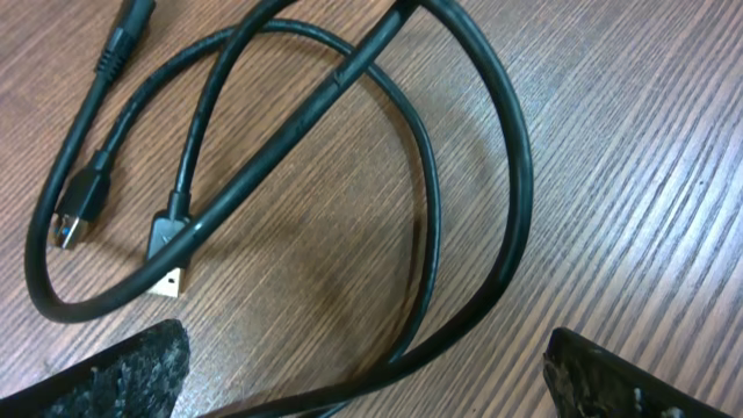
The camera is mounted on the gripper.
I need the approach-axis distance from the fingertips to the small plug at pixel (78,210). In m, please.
approximately 0.055 m
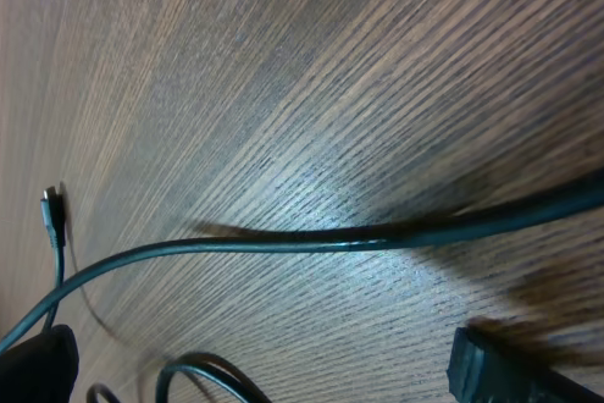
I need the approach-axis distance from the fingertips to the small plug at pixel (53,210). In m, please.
approximately 0.180 m
